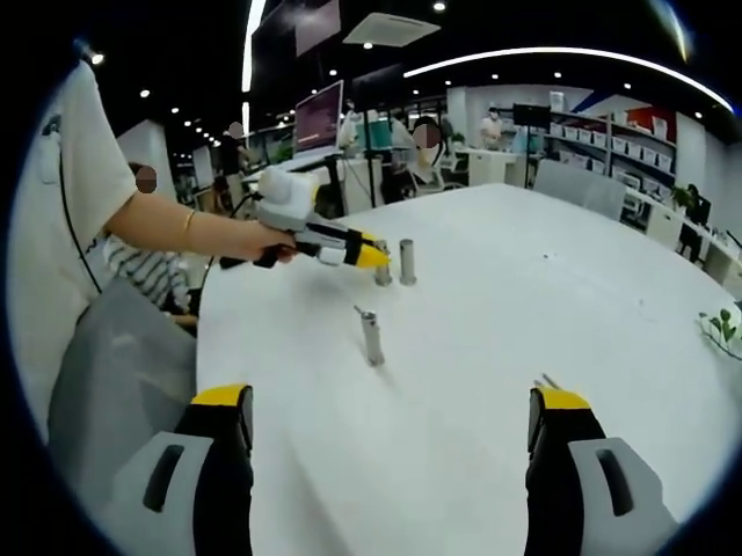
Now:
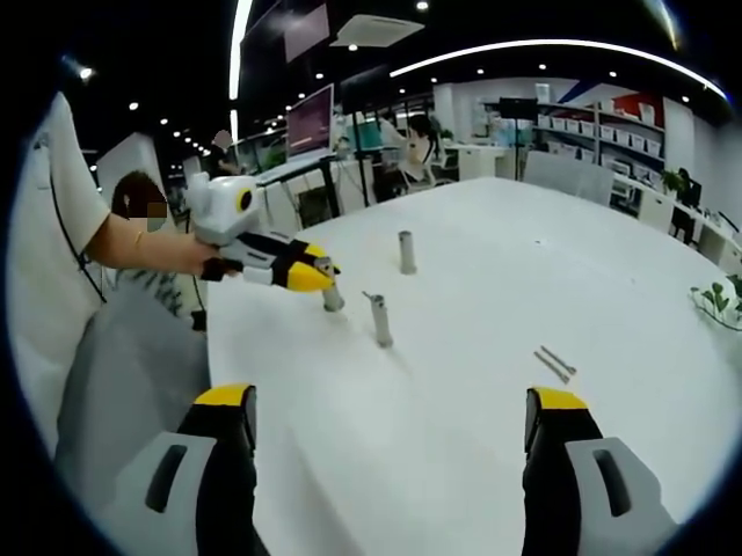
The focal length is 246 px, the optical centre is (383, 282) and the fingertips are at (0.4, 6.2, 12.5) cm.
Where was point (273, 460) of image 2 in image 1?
[269, 462]
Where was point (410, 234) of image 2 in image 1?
[412, 243]
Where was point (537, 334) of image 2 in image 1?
[538, 357]
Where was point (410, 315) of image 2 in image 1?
[407, 331]
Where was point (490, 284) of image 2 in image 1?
[494, 300]
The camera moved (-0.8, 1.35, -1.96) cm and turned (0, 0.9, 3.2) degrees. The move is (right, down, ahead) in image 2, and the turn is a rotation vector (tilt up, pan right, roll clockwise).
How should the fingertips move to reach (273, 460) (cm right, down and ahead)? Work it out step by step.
Same point in image 1: (269, 462)
Lens distortion: too large to triangulate
Estimated depth ≈ 15.7 cm
Right of the camera ≈ -9.7 cm
Down from the camera ≈ 15.6 cm
From the fingertips = (right, down, depth) - fingertips = (-9.7, 15.6, 15.7) - (0.4, 6.2, 12.5) = (-10.1, 9.4, 3.2) cm
Between the fingers? no
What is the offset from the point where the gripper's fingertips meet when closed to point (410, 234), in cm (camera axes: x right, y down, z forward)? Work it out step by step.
Same point in image 1: (412, 243)
Lens distortion: small
With the camera's turn undone = (412, 243) rotated by (0, -0.9, -3.2) degrees = (406, 242)
Shift in y = 242 - 234 = 8 px, too small to triangulate
Estimated depth ≈ 35.1 cm
Right of the camera ≈ 4.0 cm
Down from the camera ≈ -7.0 cm
From the fingertips = (right, down, depth) - fingertips = (4.0, -7.0, 35.1) - (0.4, 6.2, 12.5) = (3.6, -13.2, 22.6) cm
Between the fingers? no
